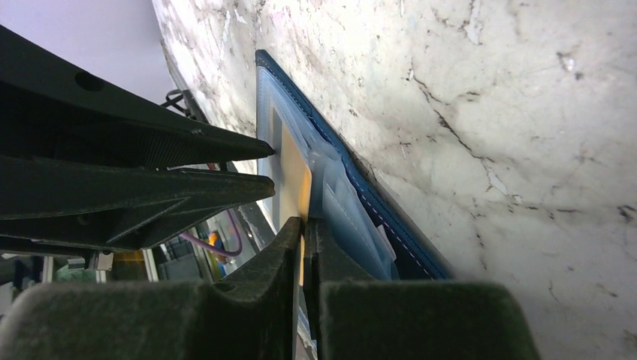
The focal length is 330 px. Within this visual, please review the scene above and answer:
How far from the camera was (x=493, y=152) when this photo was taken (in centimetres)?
6.7

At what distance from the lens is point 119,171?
122mm

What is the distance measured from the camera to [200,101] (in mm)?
433

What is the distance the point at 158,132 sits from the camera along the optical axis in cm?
13.6

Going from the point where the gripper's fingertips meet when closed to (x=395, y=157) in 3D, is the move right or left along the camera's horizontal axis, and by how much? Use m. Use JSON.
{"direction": "right", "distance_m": 0.029}

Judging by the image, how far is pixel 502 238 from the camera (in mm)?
72

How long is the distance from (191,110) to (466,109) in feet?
1.554

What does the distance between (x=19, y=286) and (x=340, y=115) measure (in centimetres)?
308.3

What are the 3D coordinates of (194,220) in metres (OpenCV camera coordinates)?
(-0.065, 0.020, 0.165)

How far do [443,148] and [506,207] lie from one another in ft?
0.064

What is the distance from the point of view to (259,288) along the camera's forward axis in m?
0.071

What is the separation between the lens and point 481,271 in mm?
81

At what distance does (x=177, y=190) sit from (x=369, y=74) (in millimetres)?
89

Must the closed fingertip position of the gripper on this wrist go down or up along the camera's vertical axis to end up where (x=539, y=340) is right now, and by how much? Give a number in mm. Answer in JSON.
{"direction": "down", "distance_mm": 17}

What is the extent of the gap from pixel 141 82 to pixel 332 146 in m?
0.678

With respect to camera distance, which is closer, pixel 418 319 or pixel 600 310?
pixel 418 319

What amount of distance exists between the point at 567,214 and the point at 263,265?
0.069 meters

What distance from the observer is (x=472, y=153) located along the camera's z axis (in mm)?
72

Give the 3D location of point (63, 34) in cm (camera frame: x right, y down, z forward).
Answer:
(-44.1, -25.3, 55.1)

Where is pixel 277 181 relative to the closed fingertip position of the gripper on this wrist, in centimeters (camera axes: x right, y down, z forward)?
(-1.6, -1.9, 2.2)

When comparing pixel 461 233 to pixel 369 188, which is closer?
pixel 461 233

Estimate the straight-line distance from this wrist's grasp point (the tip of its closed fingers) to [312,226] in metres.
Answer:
0.022

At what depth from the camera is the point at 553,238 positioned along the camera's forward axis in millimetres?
61

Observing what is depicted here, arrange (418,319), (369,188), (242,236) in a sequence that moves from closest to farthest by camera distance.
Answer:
1. (418,319)
2. (369,188)
3. (242,236)

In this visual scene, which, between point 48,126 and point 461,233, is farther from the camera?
point 48,126

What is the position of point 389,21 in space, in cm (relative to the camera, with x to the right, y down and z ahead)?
(1.7, -4.0, 8.1)

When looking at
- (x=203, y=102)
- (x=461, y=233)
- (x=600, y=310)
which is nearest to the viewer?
(x=600, y=310)
